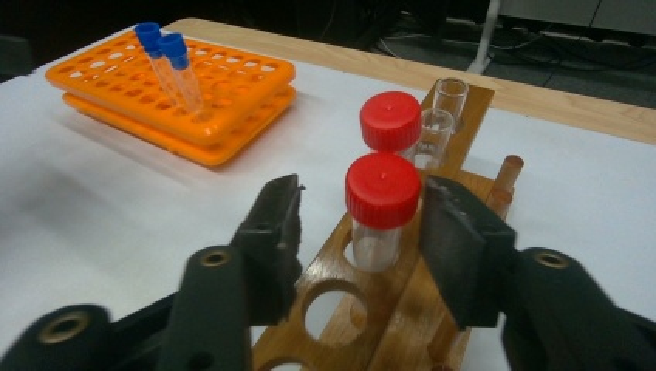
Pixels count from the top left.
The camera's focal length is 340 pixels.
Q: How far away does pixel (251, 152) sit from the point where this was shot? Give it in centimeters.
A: I'd say 30.8 cm.
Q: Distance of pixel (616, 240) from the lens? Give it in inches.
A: Estimated at 8.7 in.
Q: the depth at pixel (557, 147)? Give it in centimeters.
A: 28.6 cm from the camera.
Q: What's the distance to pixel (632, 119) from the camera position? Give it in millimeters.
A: Approximately 332 mm.
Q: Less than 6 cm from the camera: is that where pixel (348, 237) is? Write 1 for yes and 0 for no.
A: 0
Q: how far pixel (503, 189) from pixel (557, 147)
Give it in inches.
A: About 6.4 in.
